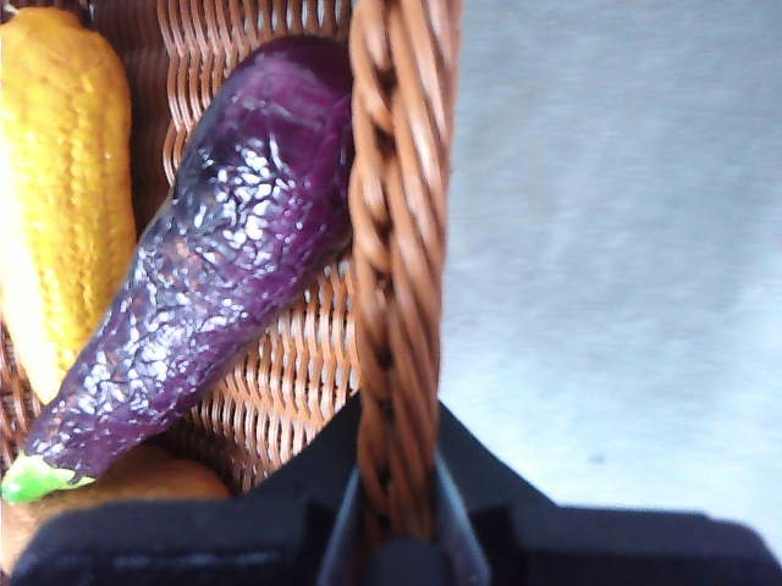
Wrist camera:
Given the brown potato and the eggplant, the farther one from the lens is the brown potato.
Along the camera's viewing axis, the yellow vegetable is 7 in out.
